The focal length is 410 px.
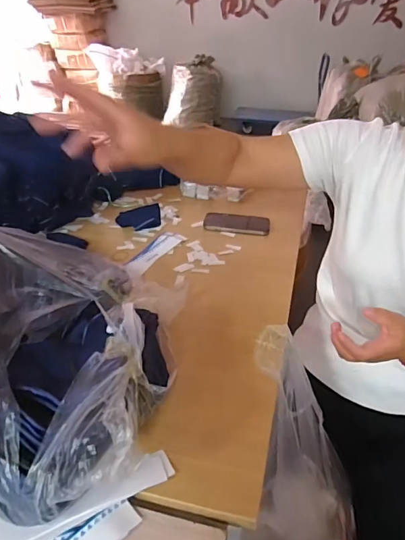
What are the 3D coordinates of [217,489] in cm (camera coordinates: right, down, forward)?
(1.7, 23.8, 45.2)

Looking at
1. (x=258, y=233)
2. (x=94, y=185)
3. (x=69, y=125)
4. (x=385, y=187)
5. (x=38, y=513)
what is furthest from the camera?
(x=94, y=185)

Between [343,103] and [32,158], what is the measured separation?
75.30 inches

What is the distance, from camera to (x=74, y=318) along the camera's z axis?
57.5 cm

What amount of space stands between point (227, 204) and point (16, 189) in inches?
18.92

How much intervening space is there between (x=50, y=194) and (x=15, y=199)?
0.071m

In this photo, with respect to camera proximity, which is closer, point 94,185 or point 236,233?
point 236,233

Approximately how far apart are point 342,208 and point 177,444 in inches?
17.12

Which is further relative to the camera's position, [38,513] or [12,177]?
[12,177]

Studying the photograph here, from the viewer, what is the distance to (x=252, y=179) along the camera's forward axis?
2.137ft

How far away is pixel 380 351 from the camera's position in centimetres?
50.2

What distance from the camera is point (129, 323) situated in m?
0.525

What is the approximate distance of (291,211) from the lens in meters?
0.981

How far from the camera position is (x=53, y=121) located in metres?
0.436

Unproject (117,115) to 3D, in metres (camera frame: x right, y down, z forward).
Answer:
(-0.084, -0.155, 0.414)

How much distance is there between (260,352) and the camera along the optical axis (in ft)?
2.029

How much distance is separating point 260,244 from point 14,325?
1.713 feet

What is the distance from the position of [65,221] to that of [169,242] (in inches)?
9.79

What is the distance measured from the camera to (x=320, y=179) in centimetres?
66.6

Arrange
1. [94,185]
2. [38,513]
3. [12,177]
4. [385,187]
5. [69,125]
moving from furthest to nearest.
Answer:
1. [94,185]
2. [12,177]
3. [385,187]
4. [69,125]
5. [38,513]

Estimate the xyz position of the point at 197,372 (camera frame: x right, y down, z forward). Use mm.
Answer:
(-6, 145, 586)

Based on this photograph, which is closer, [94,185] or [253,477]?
[253,477]

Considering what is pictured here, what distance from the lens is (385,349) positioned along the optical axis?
50.2 cm
